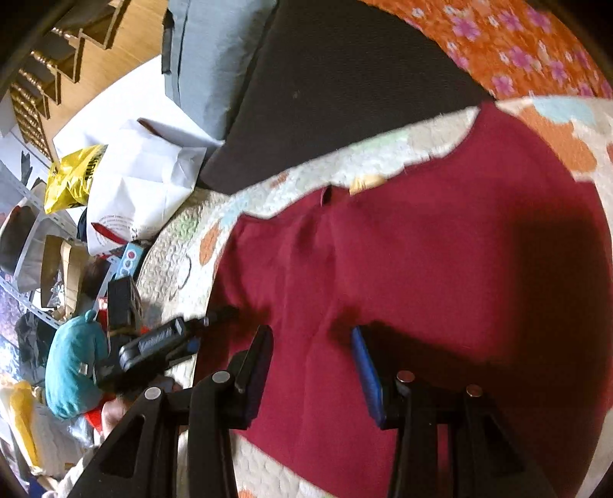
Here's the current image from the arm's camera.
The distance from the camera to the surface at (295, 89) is 26.1 cm.
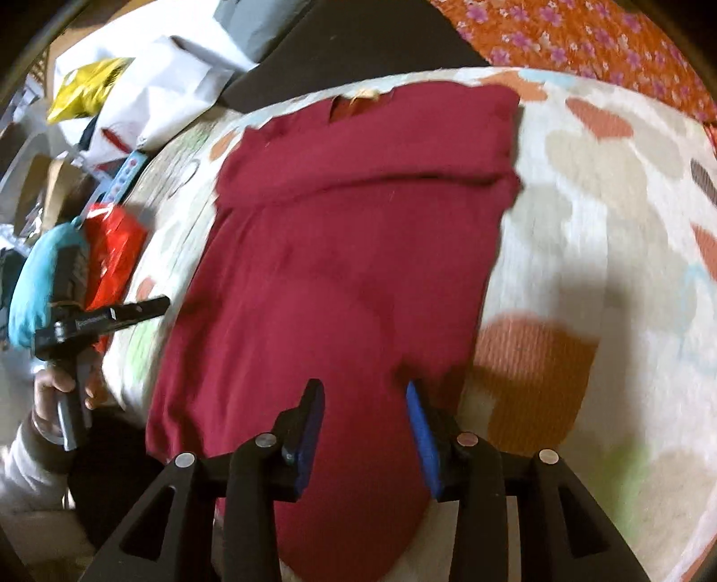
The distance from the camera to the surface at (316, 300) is 21.3 cm.
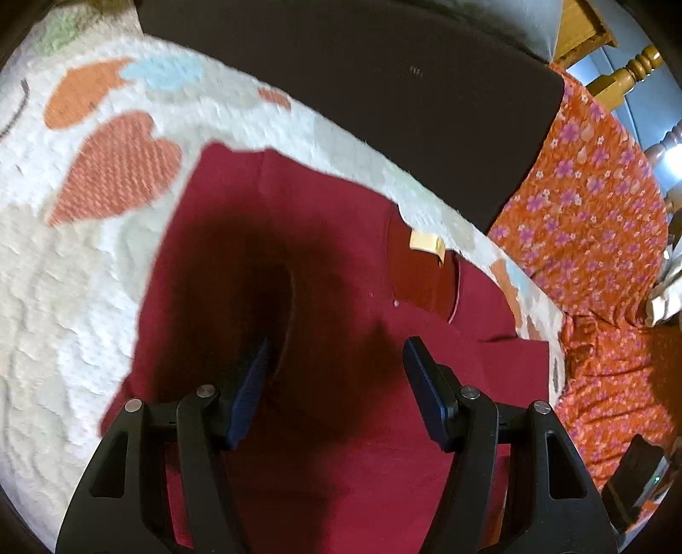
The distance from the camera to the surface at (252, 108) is 18.6 cm.
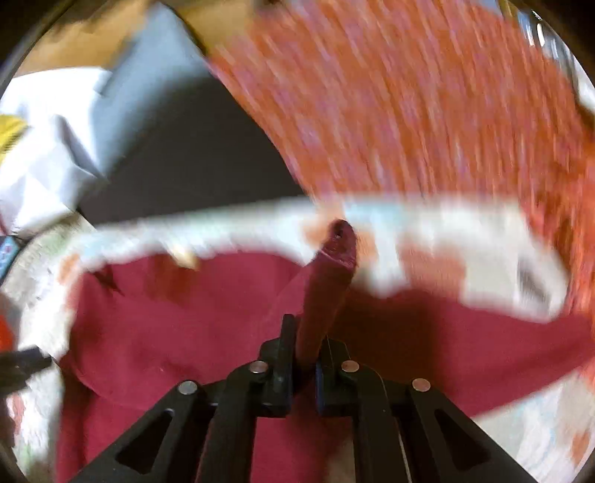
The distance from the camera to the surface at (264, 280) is 23.0 cm.
